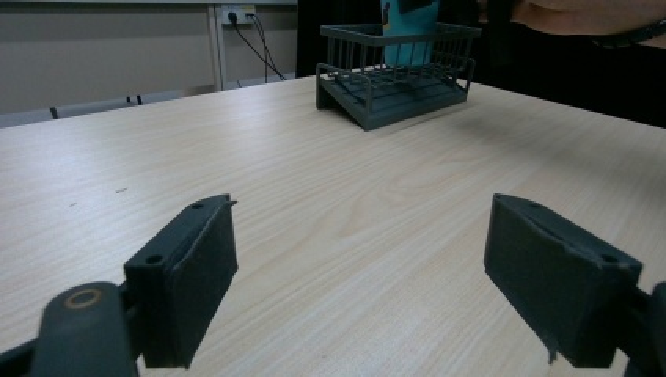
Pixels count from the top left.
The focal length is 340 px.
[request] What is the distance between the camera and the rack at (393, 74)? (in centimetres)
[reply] approximately 47.7 cm
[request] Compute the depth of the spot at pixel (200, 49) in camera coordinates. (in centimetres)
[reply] approximately 151.5 cm
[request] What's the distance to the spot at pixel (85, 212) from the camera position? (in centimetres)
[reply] approximately 24.3 cm
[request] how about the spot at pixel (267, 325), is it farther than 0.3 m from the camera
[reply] no
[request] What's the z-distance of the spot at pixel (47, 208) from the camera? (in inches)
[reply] approximately 9.6 in
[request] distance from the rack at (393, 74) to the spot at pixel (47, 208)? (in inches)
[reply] approximately 16.2 in
